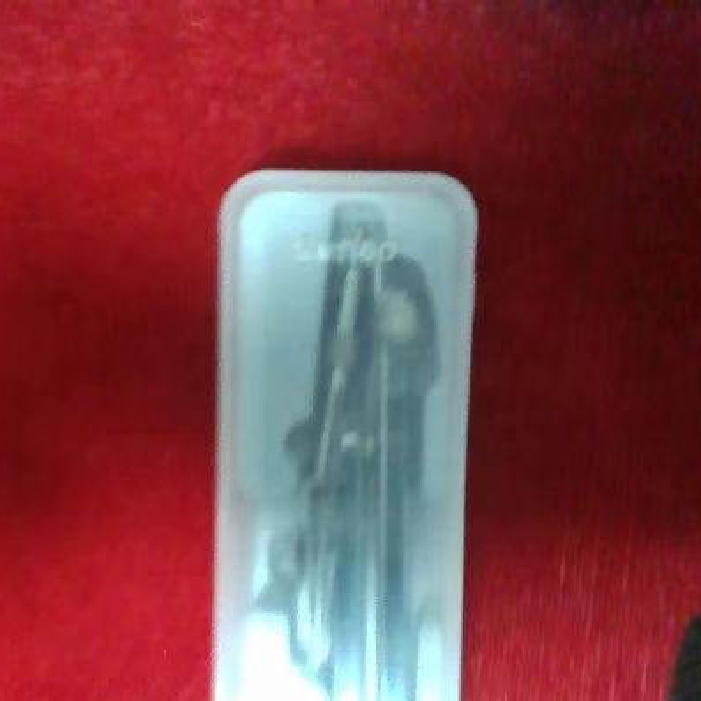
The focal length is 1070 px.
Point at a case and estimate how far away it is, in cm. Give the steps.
Location: (348, 281)
Edge pixels: (218, 508), (462, 512)
Span in pixels = sqrt((462 - 218)^2 + (512 - 508)^2) = 244 px
True span: about 3.5 cm
Distance from the camera = focal length * true span / span in pixels = 1070 * 3.5 / 244 = 15.3 cm
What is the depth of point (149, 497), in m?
0.16
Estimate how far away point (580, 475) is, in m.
0.15
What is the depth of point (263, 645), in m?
0.15
